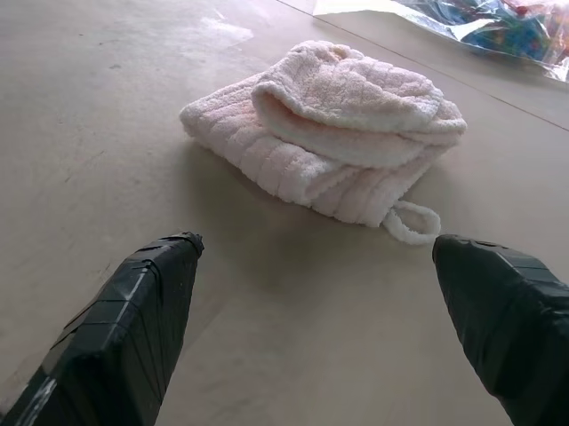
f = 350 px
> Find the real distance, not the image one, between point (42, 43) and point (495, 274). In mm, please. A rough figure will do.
304
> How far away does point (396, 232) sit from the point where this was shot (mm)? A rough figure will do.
177
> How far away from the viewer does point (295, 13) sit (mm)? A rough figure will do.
373
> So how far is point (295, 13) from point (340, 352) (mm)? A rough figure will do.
359
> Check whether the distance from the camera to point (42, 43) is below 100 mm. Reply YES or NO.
NO
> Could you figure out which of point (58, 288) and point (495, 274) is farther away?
point (58, 288)
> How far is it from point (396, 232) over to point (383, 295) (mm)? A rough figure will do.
37
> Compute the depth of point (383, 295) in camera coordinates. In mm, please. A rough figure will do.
155
